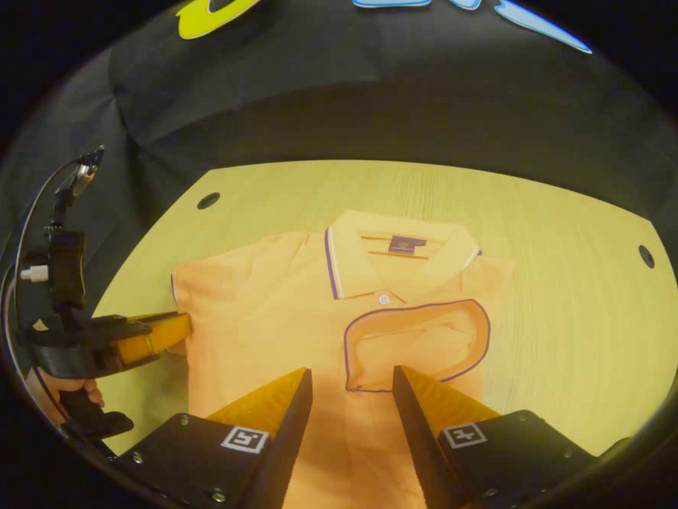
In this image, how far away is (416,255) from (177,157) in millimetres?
726

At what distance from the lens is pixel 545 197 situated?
12.31 inches

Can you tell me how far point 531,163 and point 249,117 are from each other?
58.2 cm

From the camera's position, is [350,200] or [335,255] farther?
[350,200]

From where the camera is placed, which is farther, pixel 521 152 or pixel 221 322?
pixel 521 152

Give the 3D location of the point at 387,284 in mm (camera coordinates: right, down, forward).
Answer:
(51, 36, 253)

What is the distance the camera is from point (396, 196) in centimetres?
36.5

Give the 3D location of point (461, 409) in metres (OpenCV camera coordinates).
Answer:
(0.056, 0.081, 0.081)

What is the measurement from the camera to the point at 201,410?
0.172 meters

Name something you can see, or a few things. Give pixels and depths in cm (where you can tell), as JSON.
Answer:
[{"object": "whole shirt", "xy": [318, 330], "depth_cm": 22.4}, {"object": "collar", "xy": [394, 254], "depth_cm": 27.8}, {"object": "worktop", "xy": [570, 292]}]

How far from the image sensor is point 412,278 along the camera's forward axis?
0.253 m

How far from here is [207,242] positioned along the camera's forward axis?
0.362m

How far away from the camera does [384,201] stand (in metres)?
0.361

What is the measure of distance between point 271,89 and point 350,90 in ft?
0.549

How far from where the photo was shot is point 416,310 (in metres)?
0.187

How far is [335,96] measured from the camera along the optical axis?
1.159 ft

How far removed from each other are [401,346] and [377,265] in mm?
109

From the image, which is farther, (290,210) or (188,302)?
(290,210)
